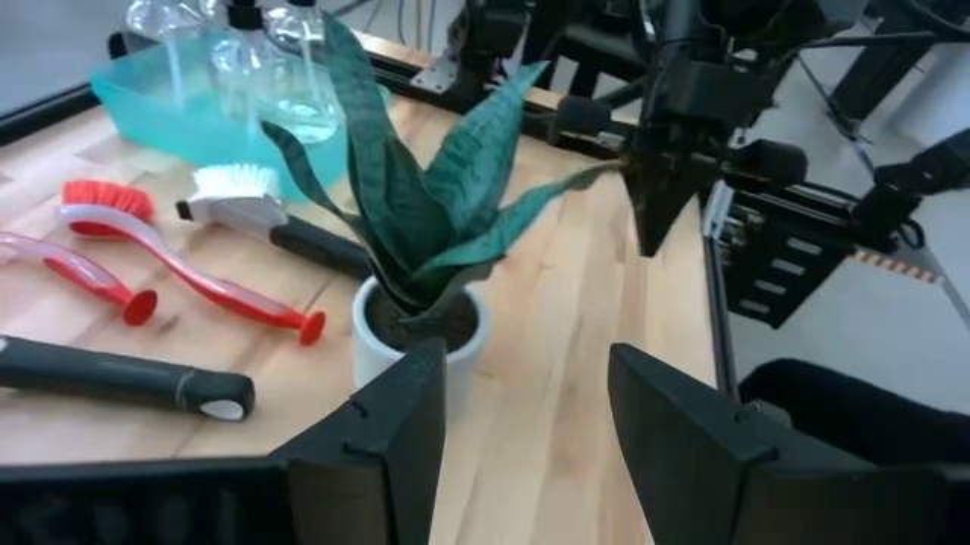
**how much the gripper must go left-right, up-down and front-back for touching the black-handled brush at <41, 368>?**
29.7 centimetres to the left, 10.6 centimetres down and 17.4 centimetres forward, relative to the hand.

